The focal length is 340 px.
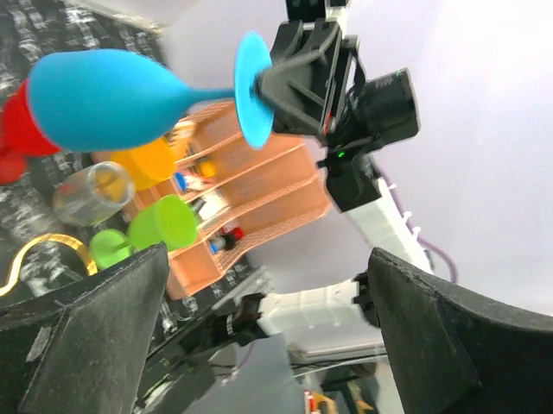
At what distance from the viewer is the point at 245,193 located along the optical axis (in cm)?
86.9

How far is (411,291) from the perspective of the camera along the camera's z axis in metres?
0.100

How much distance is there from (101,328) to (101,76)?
0.195m

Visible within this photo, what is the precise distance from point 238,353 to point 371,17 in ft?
2.640

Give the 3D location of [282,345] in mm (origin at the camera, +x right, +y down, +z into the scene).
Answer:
(36, 382, 946)

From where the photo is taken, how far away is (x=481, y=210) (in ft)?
2.357

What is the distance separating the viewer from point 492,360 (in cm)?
6.3

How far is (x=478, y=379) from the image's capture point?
0.222ft

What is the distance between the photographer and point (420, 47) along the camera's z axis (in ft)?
2.293

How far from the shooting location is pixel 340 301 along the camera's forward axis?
0.567 meters

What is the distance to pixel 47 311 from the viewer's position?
7.5cm

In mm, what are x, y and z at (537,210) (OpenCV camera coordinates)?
(541, 3, 679)

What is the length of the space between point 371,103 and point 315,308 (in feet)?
1.191

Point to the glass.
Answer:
[104, 100]

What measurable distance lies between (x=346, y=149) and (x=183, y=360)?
0.495 m

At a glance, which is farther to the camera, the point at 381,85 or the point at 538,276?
the point at 538,276

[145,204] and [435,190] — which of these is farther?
[435,190]

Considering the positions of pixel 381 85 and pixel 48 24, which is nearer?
pixel 381 85
